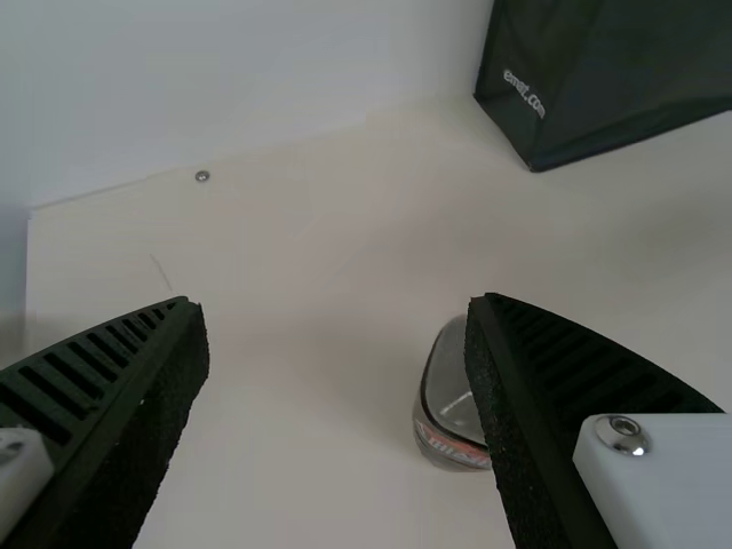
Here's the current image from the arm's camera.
Which one is farther, camera-wise: point (243,120) or point (219,413)? Answer in a sentence.
=> It would be point (243,120).
Range to point (215,503) in metres? Answer in a sentence.
=> The depth is 0.304 metres.
From the camera, how far is point (108,193) in metres? Tell me briefly.
=> About 0.445 metres from the camera.
